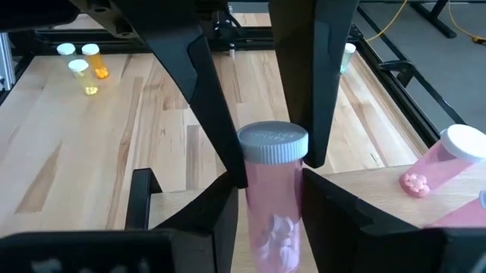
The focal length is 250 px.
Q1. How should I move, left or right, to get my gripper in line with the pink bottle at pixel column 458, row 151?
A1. right

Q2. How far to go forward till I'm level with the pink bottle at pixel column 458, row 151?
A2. 4.1 cm

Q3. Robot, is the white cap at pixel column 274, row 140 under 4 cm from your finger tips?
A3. yes

